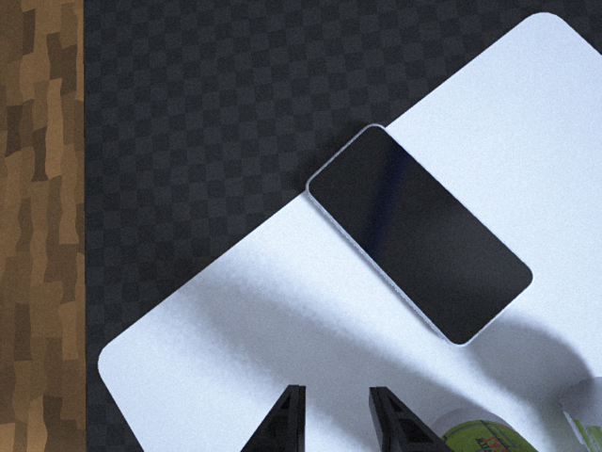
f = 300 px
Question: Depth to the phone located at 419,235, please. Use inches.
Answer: About 7.8 inches

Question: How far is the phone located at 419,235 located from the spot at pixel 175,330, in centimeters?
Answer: About 18.4 centimeters

